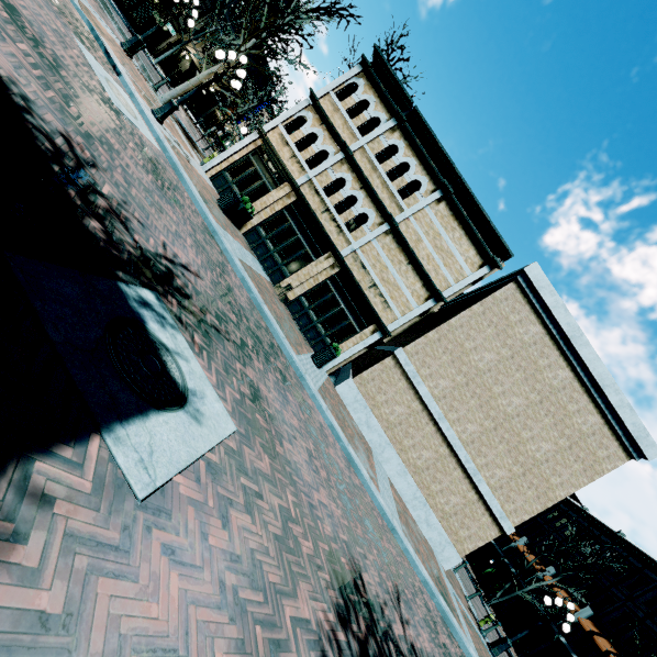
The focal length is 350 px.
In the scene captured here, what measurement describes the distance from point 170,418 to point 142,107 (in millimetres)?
11525

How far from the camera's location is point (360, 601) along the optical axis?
493cm

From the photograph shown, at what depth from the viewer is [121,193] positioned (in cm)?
546

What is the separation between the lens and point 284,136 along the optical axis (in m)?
16.7

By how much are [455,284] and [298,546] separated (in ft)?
45.6

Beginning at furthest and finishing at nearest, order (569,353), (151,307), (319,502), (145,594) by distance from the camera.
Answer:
(569,353)
(319,502)
(151,307)
(145,594)

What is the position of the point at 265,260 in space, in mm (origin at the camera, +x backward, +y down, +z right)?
(-16630, -3177, -2975)

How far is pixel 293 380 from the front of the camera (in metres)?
9.29

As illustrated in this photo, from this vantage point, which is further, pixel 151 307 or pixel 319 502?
pixel 319 502

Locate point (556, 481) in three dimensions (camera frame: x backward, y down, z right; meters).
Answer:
(-15.19, 6.70, 9.96)

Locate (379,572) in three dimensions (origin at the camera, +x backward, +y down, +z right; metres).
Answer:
(-6.53, 4.61, 0.96)

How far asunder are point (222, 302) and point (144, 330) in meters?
3.53

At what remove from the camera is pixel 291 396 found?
26.6ft

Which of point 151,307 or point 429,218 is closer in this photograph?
point 151,307

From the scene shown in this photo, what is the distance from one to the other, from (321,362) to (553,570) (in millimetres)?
34686

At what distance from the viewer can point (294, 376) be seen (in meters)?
9.76

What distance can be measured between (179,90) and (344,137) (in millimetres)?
7885

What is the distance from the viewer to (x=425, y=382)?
51.7 ft

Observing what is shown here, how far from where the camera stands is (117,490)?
7.47ft

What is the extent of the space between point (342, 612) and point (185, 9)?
20628 millimetres

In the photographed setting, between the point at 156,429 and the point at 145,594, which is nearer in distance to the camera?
the point at 145,594

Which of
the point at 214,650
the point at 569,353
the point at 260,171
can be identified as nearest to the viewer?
the point at 214,650

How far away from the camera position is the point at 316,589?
396 cm
